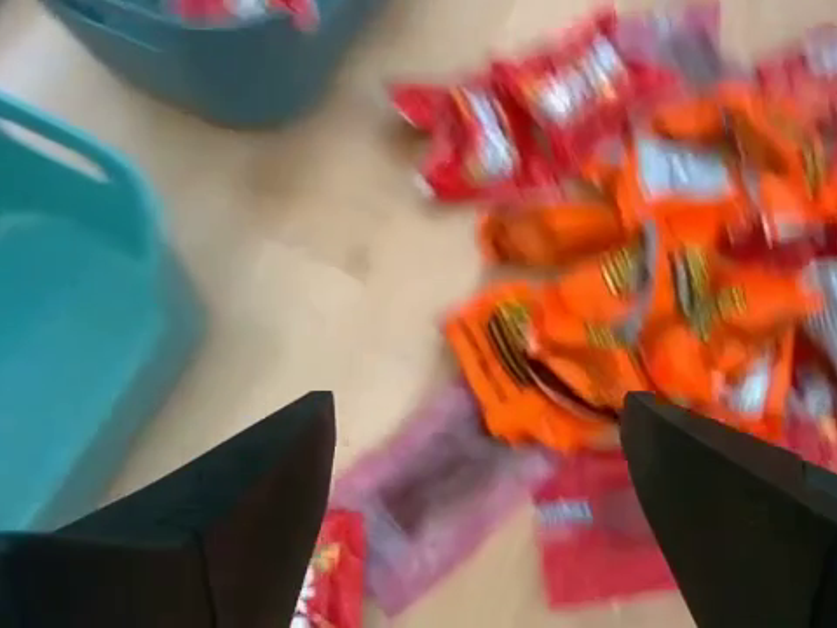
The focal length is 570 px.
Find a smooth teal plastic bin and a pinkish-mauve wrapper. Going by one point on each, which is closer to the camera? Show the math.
Smooth teal plastic bin: pixel (39, 320), depth: about 24.0 cm
Pinkish-mauve wrapper: pixel (419, 548), depth: about 21.5 cm
Comparison: 21.5 < 24.0
Closer: pinkish-mauve wrapper
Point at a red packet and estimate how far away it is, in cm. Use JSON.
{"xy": [604, 566], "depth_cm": 20.8}
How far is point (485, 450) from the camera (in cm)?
22.7
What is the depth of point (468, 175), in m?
0.257
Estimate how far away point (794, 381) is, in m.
0.225
